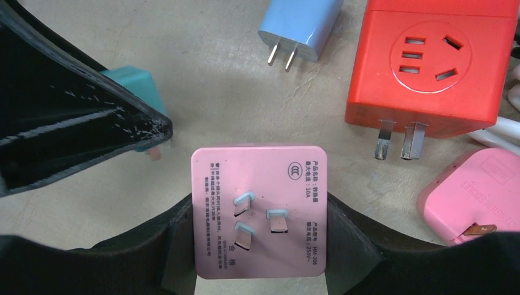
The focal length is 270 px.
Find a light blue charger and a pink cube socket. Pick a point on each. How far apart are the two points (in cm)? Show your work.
Light blue charger: at (300, 24), depth ≈ 16.0 cm
Pink cube socket: at (260, 209), depth ≈ 11.4 cm
Gap across the image ≈ 10.3 cm
Depth gap = 16.0 - 11.4 = 4.6 cm
Total distance = sqrt(gap across the image^2 + depth gap^2) = sqrt(10.3^2 + 4.6^2) = 11.3 cm
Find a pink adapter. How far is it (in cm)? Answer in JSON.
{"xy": [472, 197], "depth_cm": 13.9}
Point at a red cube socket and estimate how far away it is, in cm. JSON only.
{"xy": [429, 67], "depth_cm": 11.0}
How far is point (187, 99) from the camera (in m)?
0.208
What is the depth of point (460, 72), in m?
0.107
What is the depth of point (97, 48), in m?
0.236
